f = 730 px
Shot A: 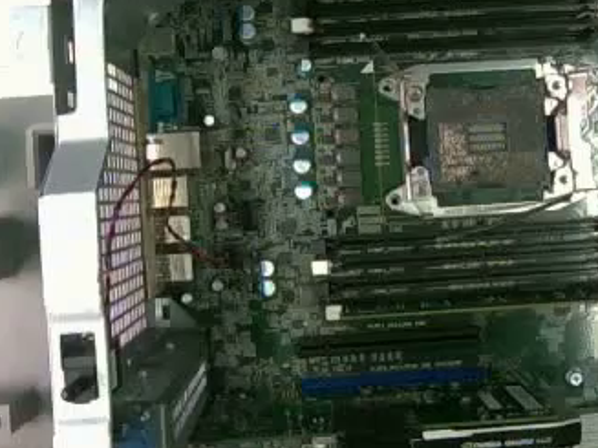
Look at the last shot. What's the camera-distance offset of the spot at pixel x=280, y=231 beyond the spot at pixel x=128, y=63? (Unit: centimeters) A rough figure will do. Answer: 5 cm
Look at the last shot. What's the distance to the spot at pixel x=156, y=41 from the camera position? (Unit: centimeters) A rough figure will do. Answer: 34 cm
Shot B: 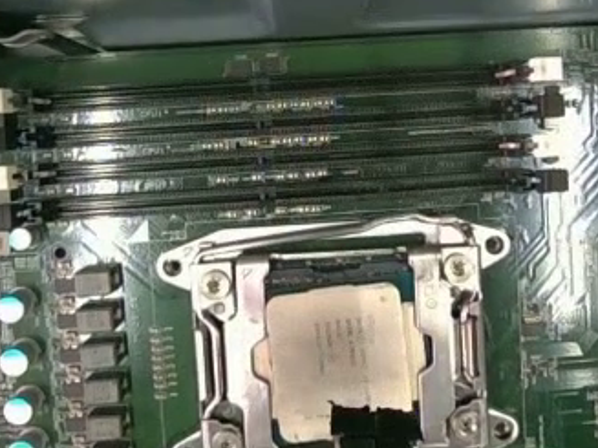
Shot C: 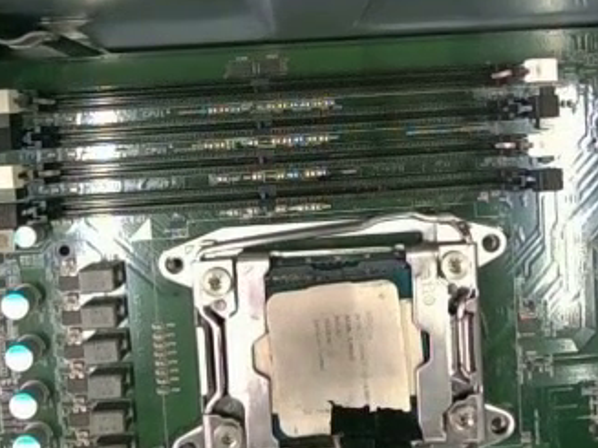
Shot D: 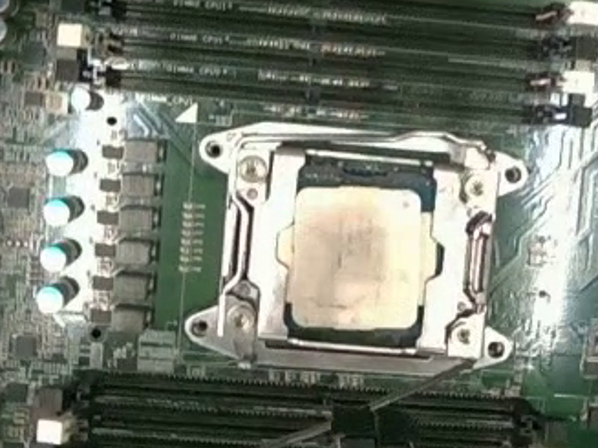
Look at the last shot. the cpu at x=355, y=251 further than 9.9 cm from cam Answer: yes
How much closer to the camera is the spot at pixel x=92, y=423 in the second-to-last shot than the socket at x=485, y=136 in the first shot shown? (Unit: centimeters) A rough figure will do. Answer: 13 cm
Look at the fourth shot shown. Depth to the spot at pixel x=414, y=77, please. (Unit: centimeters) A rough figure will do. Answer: 22 cm
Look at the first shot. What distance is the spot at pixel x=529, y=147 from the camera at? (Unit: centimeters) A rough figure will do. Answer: 35 cm
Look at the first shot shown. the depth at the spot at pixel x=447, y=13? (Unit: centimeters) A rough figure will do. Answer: 35 cm
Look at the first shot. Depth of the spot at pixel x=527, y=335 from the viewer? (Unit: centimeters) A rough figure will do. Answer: 36 cm
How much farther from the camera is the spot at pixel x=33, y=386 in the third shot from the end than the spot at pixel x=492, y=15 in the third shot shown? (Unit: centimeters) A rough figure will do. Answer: 3 cm
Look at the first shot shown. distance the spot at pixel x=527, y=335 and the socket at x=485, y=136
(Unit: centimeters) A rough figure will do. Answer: 10 cm
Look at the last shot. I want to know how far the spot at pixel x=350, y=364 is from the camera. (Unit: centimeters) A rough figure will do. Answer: 24 cm
